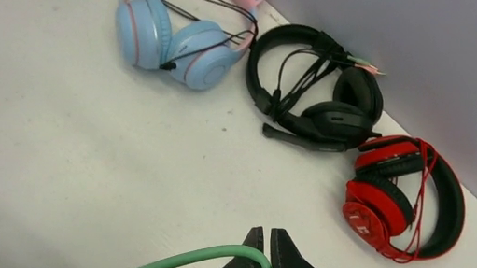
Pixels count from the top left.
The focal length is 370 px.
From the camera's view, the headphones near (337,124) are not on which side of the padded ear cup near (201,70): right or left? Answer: left
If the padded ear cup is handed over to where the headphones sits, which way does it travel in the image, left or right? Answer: right
